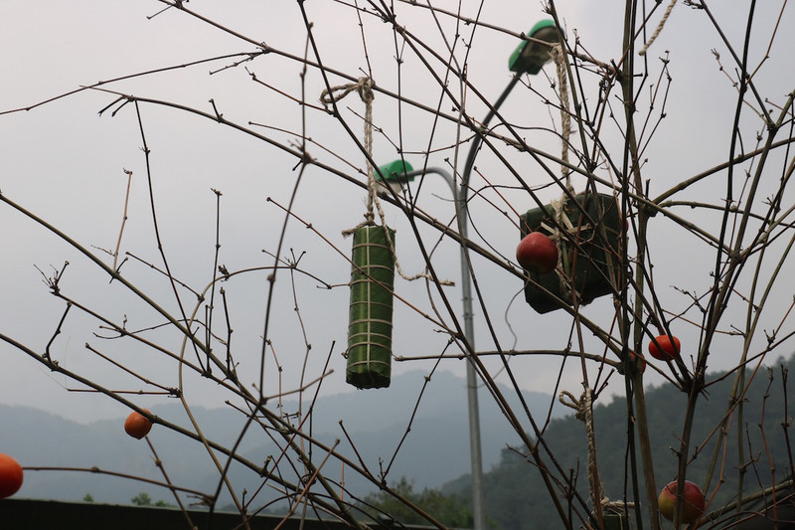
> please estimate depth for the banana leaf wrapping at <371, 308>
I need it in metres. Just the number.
1.727
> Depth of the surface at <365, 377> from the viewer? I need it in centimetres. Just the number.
168.4
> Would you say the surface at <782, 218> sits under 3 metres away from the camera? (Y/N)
Y
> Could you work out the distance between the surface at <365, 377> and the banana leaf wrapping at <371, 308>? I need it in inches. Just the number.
4.3
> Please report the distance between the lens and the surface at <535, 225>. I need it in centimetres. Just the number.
168.8
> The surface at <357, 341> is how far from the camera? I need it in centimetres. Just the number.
171.3
